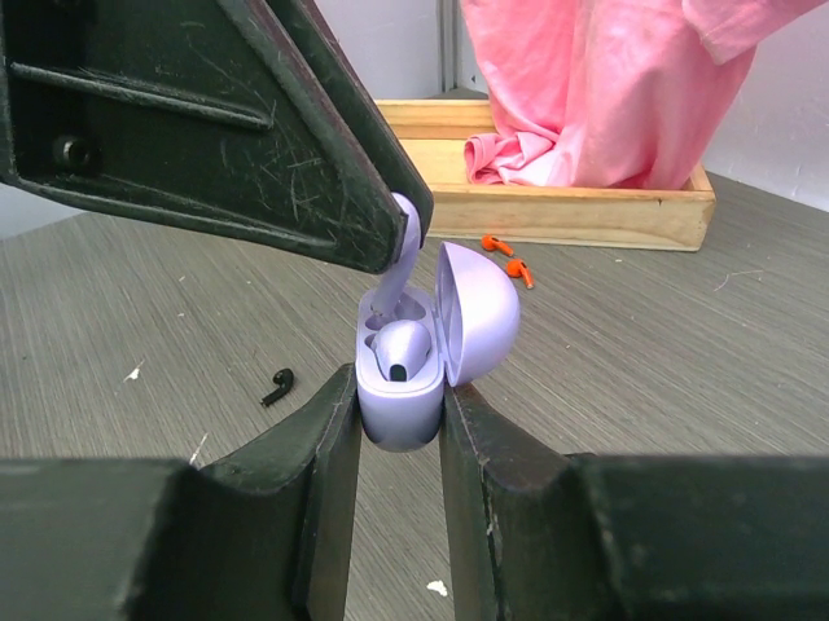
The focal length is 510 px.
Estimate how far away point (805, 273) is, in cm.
41.9
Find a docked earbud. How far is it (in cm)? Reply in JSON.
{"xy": [402, 346], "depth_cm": 11.5}
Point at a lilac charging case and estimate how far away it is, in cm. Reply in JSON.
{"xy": [470, 320], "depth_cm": 10.8}
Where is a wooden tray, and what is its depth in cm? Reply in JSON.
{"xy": [579, 216], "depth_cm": 45.3}
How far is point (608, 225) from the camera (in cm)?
45.3
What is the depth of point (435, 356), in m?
0.12
